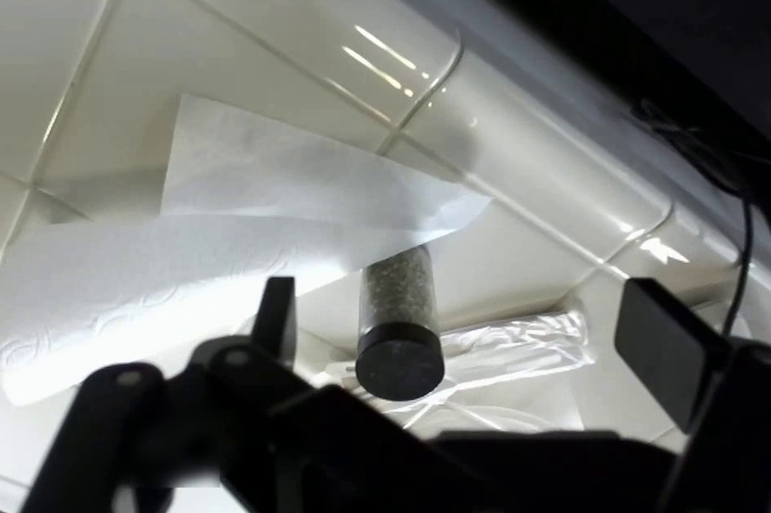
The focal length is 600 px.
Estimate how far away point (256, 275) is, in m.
0.319
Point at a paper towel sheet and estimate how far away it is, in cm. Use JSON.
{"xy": [286, 204], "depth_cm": 35.0}
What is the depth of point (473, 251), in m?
0.364
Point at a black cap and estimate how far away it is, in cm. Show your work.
Pixel: (399, 366)
Endpoints: (356, 361), (443, 361)
Span in the image = 443 - 356 = 87 px
Actual span: about 4.2 cm
Depth = focal length * actual span / span in the image = 600 * 4.2 / 87 = 29.0 cm
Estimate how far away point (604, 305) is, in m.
0.382
